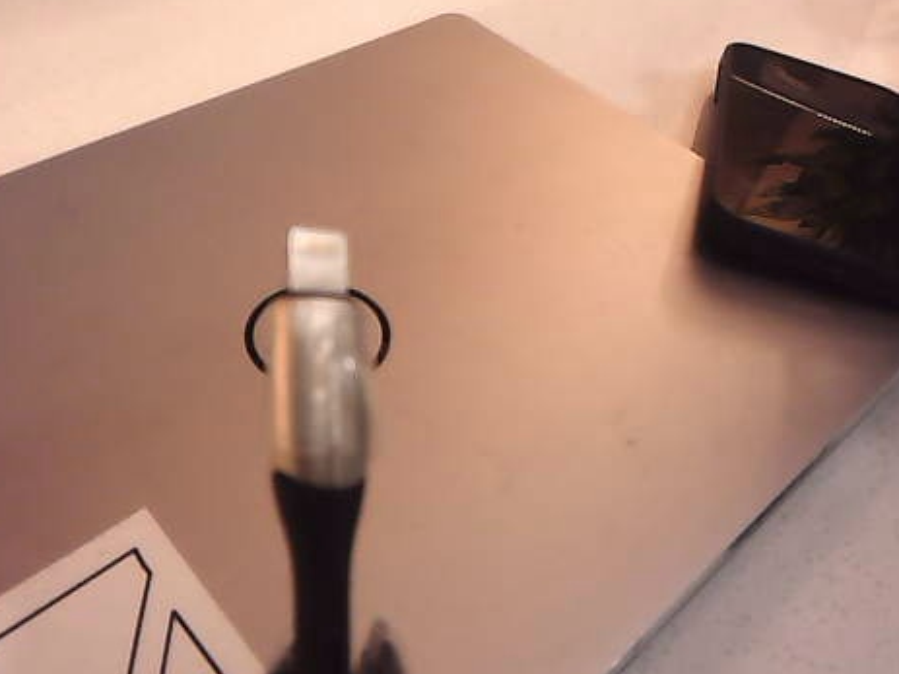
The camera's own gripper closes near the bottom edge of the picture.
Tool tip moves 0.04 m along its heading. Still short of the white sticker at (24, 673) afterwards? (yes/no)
Yes
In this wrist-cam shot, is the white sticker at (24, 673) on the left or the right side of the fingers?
Left
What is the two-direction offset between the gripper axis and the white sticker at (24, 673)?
Left by 0.071 m; down by 0.071 m
